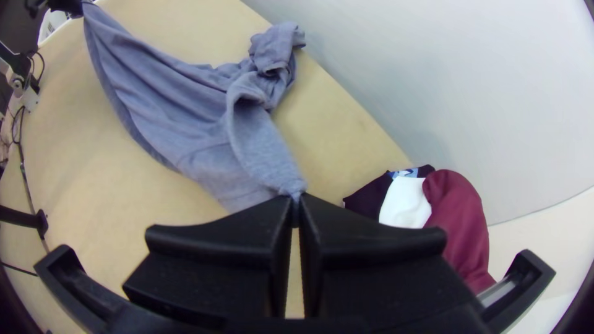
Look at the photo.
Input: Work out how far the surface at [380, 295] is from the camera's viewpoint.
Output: approximately 30 mm
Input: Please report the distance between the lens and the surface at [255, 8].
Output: approximately 654 mm
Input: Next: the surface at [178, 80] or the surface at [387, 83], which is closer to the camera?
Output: the surface at [178, 80]
